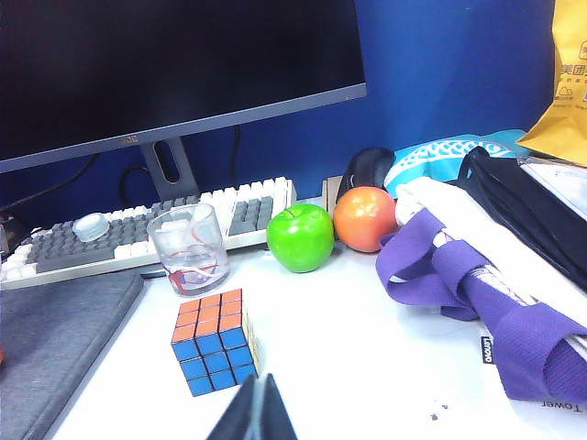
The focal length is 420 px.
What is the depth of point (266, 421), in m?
0.079
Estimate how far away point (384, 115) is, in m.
0.652
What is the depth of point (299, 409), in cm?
31.7
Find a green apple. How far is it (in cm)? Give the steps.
Pixel: (300, 236)
Edges: (275, 257), (331, 217)
Size in pixels = sqrt((331 - 275)**2 + (257 - 217)**2) = 69 px
Real size ~ 8.0 cm
Depth = focal length * real size / size in pixels = 420 * 8.0 / 69 = 48.7 cm
